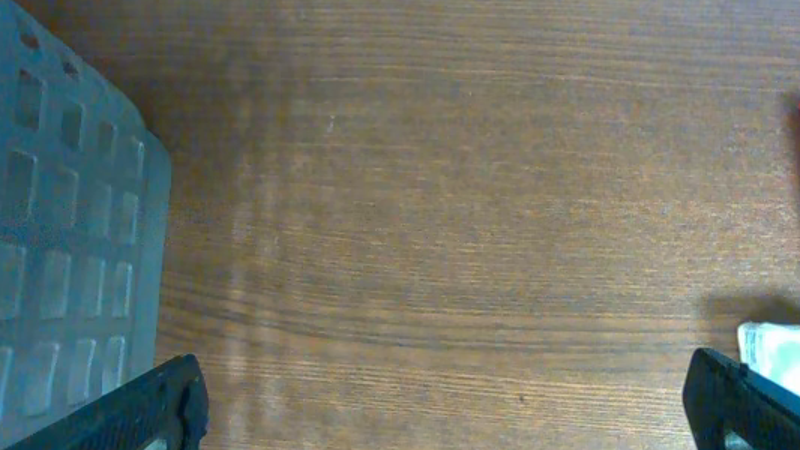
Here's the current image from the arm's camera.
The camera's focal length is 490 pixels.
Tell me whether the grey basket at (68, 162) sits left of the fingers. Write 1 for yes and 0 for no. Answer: 1
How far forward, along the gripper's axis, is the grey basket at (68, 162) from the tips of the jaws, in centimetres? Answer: 13.1 cm along the approach axis.
